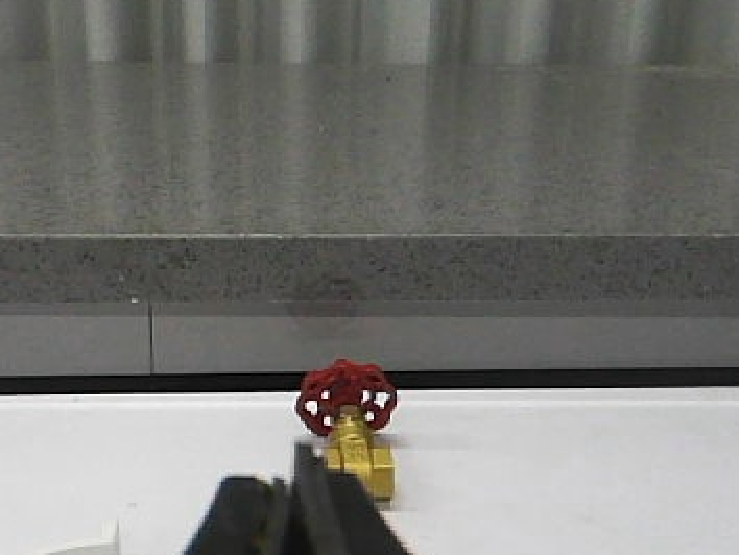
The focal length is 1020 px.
The segment joining the brass valve located at (x=347, y=428) and the spot at pixel (x=339, y=543) has a length of 40.5 centimetres.
From the lens, the brass valve located at (x=347, y=428) is about 50.3 centimetres away.
From where the picture was taken, the spot at pixel (x=679, y=510) is about 49.1 centimetres away.
